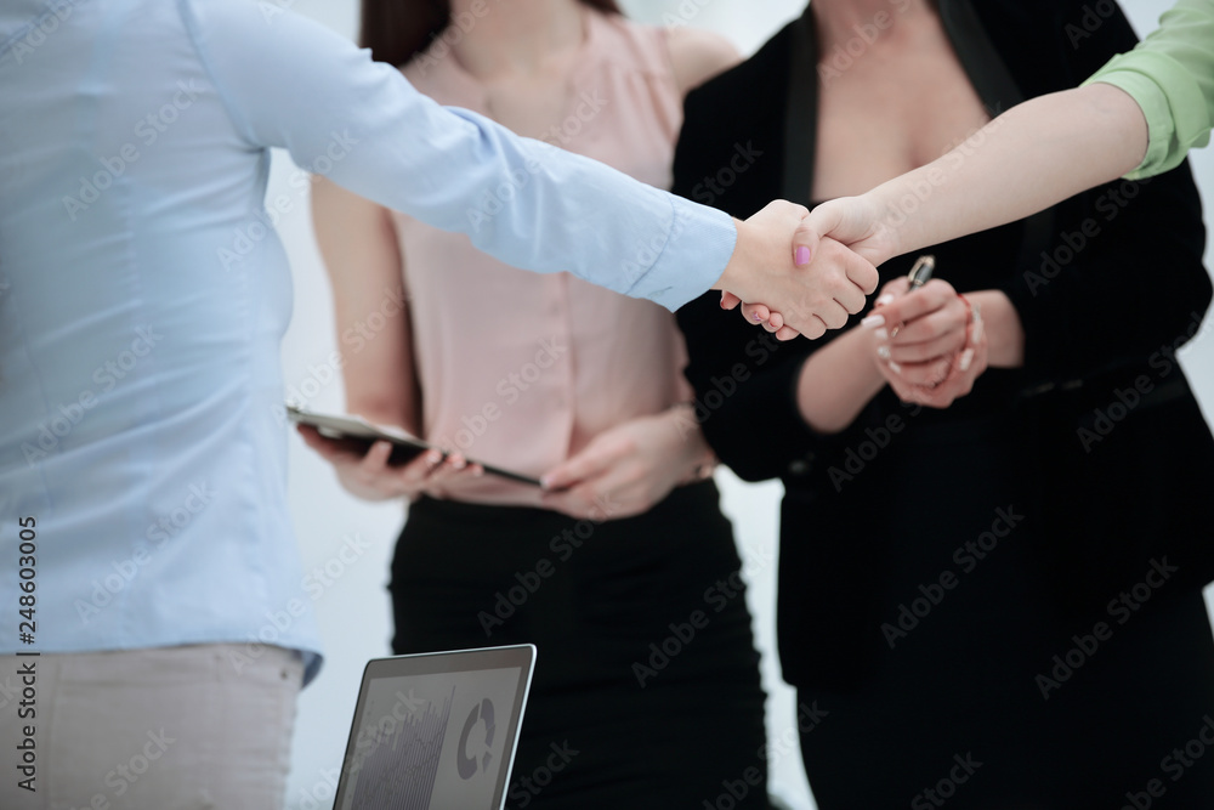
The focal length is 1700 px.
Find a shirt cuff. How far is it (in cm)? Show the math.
Pixel: (688, 255)
Opposite edges: (657, 301), (720, 211)
Apparent size = √((720 − 657)² + (301 − 211)²) = 110 px
Actual size ≈ 8.4 cm
Distance from the camera = focal length × actual size / apparent size = 1700 × 8.4 / 110 = 129.8 cm
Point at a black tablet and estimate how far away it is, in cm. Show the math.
Pixel: (372, 435)
Opposite edges: (287, 413), (539, 483)
Apparent size = √((539 − 287)² + (483 − 413)²) = 262 px
Actual size ≈ 24.0 cm
Distance from the camera = focal length × actual size / apparent size = 1700 × 24.0 / 262 = 155.7 cm
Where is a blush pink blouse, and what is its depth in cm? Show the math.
Pixel: (549, 324)
Opposite edges: (494, 503), (607, 15)
Apparent size = √((607 − 494)² + (503 − 15)²) = 501 px
Actual size ≈ 49.2 cm
Distance from the camera = focal length × actual size / apparent size = 1700 × 49.2 / 501 = 166.9 cm
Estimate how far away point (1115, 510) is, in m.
1.364
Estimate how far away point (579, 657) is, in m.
1.592
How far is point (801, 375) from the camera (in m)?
1.507
